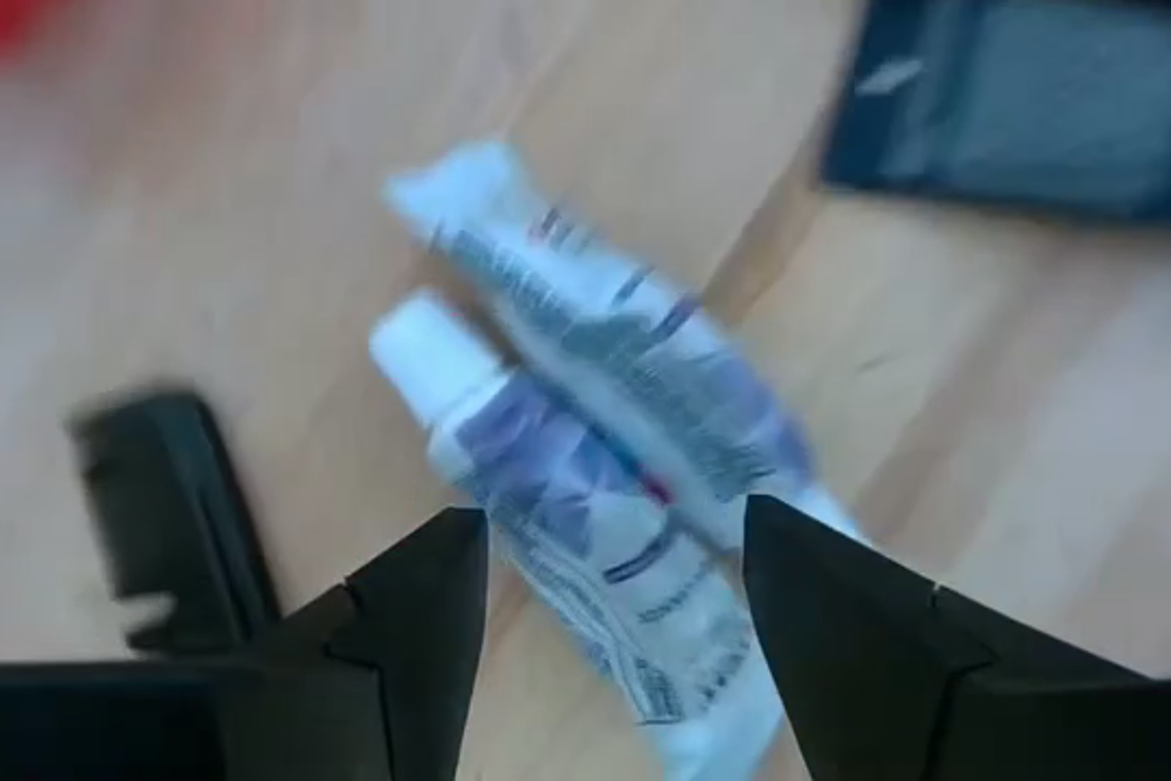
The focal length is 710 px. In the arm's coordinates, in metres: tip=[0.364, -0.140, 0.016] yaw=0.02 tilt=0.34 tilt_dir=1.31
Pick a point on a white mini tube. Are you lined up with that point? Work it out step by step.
White mini tube: at (636, 589)
Spot straight below the gripper: (608, 515)
Gap right in the image ≈ 0.005 m
Gap up in the image ≈ -0.012 m
Image right, in the arm's axes = (cos(yaw), sin(yaw)) = (cos(0.02), sin(0.02)) = (1.000, 0.020)
Image up, in the arm's axes = (-sin(yaw), cos(yaw)) = (-0.020, 1.000)
Move = gap right × image right + gap up × image up = 0.005 × (1.000, 0.020) + (-0.012) × (-0.020, 1.000) = (0.005, -0.012) m
Goal = tip + move = (0.364, -0.140) + (0.005, -0.012) = (0.369, -0.152) m
Distance to move = √(0.005² + (-0.012)²) = 0.013 m
Lined up (within 0.02 m)? 0.013 < 0.02, so yes
